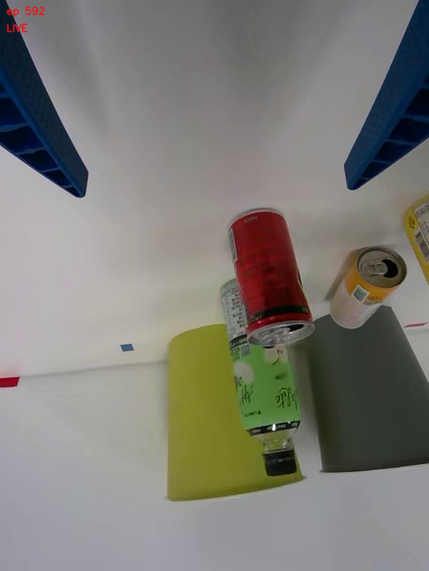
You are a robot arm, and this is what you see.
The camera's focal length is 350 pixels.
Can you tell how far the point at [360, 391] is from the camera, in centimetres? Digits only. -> 49.6
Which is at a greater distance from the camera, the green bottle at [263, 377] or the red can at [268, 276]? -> green bottle
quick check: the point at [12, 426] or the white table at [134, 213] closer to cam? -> white table at [134, 213]
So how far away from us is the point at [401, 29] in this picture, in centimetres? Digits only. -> 18.2
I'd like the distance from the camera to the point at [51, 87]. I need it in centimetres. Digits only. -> 18.4
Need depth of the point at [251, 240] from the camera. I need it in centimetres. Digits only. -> 28.3
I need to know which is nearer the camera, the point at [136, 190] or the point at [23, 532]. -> point at [136, 190]
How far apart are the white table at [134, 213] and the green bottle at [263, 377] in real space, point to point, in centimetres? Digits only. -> 19.9
